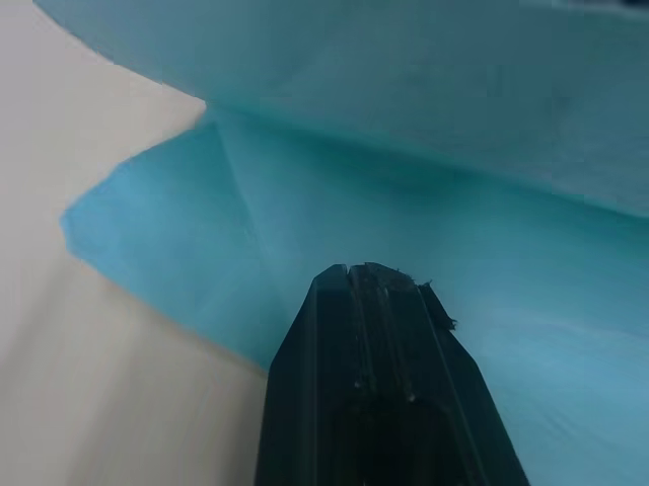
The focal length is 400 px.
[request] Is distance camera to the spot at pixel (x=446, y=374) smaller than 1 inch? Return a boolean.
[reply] false
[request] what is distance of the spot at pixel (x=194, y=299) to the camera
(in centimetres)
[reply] 9.6 centimetres
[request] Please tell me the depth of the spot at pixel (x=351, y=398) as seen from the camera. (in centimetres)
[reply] 5.5 centimetres
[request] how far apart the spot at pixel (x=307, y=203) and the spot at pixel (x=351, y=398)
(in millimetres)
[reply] 63 millimetres
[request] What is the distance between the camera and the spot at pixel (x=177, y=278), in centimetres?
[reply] 9.9 centimetres
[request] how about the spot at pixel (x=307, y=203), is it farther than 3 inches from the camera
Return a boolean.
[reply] true
